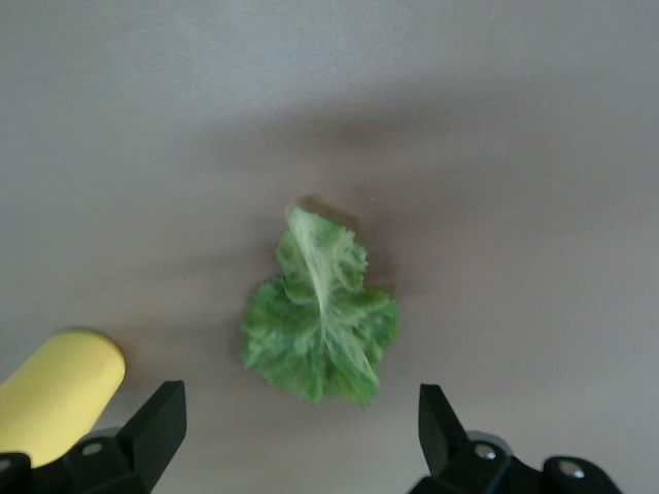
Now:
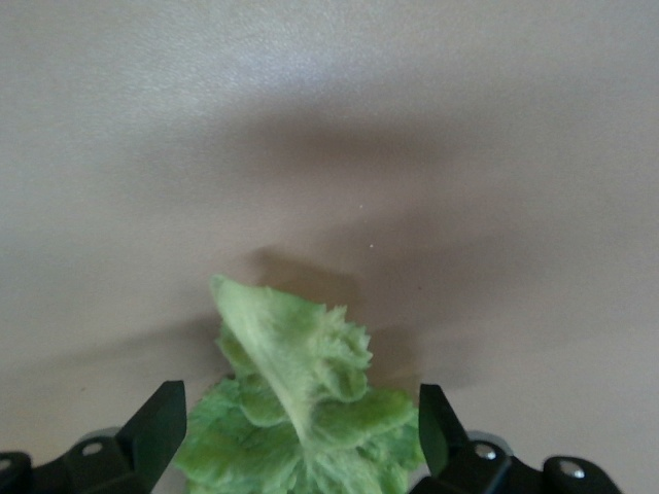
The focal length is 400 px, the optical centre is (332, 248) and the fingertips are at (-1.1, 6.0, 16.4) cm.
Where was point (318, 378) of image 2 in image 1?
[335, 274]
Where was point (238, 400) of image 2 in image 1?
[282, 290]
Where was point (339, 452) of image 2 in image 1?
[340, 327]
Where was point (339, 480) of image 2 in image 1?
[340, 343]
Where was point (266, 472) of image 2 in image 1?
[297, 334]
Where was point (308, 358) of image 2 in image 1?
[331, 260]
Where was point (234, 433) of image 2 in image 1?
[277, 311]
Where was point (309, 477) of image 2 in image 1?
[322, 339]
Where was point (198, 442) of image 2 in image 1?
[255, 314]
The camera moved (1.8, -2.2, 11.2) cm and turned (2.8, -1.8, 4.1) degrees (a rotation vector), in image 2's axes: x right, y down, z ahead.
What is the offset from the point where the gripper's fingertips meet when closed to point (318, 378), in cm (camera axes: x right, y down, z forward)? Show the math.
Match in image 1: (335, 274)
Lens distortion: small
With the camera's turn undone = (335, 274) rotated by (-2.8, 1.8, -4.1) degrees = (350, 293)
Disparity in y = 293 - 378 = -85 px
Pixels from centre = 293 - 248 = 45 px
Depth = (focal length * move down - pixels from centre * move ahead) / disparity = (400 * (-2.2) - 45 * 11.2) / (-85) = (-880 - 504) / (-85) = -1384 / (-85) = 16.3 cm
Right of the camera = (x - centre x) * depth / focal length = (318 - 332) * 16.3 / 400 = -0.6 cm
Down from the camera = (y - centre y) * depth / focal length = (378 - 248) * 16.3 / 400 = 5.3 cm
From the fingertips = (right, down, depth) - fingertips = (-0.6, 5.3, 16.3) - (-1.1, 6.0, 16.4) = (0.5, -0.7, -0.1) cm
Would the fingertips close on that exact spot? yes
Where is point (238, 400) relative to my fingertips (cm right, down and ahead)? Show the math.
Match in image 1: (282, 290)
Lens distortion: small
With the camera's turn undone = (282, 290) rotated by (-2.8, 1.8, -4.1) degrees = (298, 313)
Disparity in y = 313 - 400 = -87 px
Pixels from centre = 313 - 248 = 65 px
Depth = (focal length * move down - pixels from centre * move ahead) / disparity = (400 * (-2.2) - 65 * 11.2) / (-87) = (-880 - 728) / (-87) = -1608 / (-87) = 18.5 cm
Right of the camera = (x - centre x) * depth / focal length = (238 - 332) * 18.5 / 400 = -4.3 cm
Down from the camera = (y - centre y) * depth / focal length = (400 - 248) * 18.5 / 400 = 7.0 cm
From the fingertips = (right, down, depth) - fingertips = (-4.3, 7.0, 18.5) - (-1.1, 6.0, 16.4) = (-3.2, 1.0, 2.1) cm
Would the fingertips close on that exact spot? no
